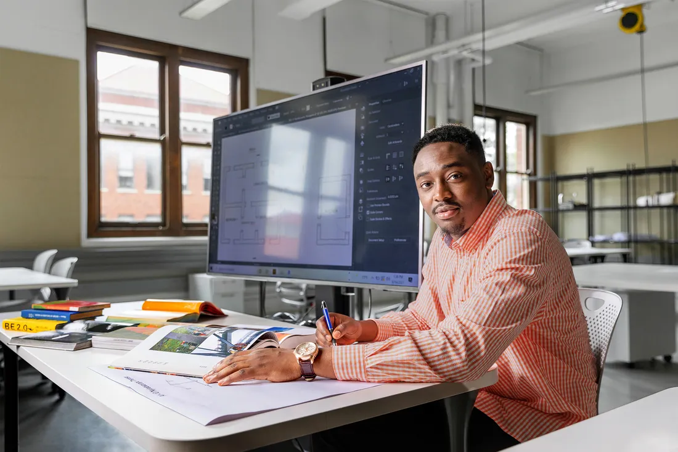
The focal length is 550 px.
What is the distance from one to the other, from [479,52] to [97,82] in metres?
4.90

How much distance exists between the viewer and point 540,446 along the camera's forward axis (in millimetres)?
540

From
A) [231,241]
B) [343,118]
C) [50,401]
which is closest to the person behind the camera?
[343,118]

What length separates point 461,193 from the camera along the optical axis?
1262 millimetres

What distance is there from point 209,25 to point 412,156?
4.90 metres

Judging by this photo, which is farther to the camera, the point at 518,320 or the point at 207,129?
the point at 207,129

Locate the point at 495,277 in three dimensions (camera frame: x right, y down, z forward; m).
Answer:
(0.30, 0.10, 1.06)

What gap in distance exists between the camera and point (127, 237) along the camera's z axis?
17.4ft

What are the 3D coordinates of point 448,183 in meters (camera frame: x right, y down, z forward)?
(0.25, -0.10, 1.27)

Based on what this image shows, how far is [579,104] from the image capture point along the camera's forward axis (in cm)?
913

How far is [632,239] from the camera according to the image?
7.65 metres

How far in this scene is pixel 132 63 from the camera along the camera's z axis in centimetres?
539

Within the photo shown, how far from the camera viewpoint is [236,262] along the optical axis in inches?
79.7

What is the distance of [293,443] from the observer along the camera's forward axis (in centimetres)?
142

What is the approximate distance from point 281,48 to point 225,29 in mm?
692

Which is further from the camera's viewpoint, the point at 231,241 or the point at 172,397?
the point at 231,241

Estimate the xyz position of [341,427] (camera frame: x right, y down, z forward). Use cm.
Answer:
(1, 47, 129)

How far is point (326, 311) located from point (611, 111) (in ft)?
29.0

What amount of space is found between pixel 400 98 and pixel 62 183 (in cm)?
421

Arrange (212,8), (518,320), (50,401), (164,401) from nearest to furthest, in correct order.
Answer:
(164,401) → (518,320) → (50,401) → (212,8)

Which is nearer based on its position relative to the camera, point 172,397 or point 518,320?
point 172,397

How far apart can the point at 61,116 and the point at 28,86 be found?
335 millimetres

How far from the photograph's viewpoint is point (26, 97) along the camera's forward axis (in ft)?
15.2
